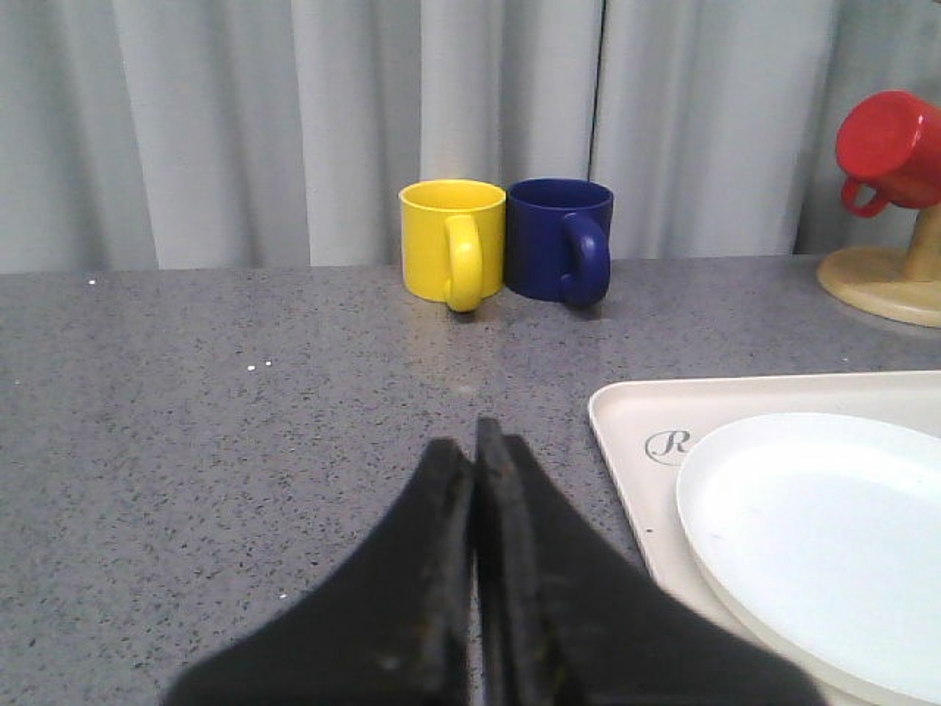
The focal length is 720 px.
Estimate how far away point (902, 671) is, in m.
0.29
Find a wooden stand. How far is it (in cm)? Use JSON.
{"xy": [893, 283], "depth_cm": 61.3}
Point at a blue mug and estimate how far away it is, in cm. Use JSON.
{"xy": [556, 261], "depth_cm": 58.5}
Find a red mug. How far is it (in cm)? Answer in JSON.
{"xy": [890, 136], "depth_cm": 51.1}
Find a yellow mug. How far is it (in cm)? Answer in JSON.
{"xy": [452, 216], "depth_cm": 56.4}
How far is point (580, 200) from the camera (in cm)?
63.7
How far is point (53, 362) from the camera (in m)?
0.51
